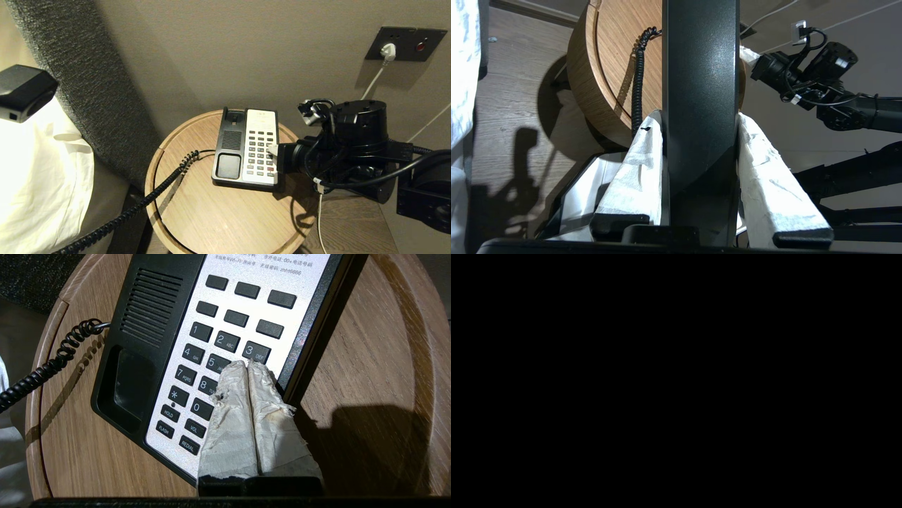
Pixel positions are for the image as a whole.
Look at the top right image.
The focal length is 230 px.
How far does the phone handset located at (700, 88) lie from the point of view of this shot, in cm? That's 9.1 cm.
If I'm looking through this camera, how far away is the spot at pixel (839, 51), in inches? Somewhere near 15.7 in.
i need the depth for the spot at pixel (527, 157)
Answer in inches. I'd estimate 31.7 in.
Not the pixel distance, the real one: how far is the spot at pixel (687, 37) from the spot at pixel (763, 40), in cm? Just about 115.5 cm.
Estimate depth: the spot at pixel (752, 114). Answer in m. About 1.175 m.
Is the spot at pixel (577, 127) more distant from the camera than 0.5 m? yes
